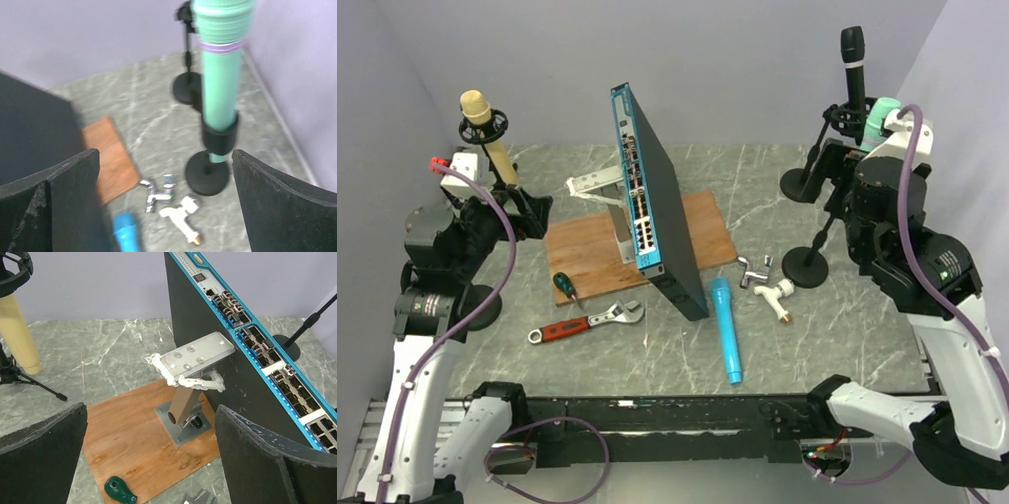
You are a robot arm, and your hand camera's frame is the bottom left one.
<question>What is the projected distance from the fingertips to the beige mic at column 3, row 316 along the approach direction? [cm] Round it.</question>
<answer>About 15cm.</answer>
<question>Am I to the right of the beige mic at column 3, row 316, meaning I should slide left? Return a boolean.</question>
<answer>True</answer>
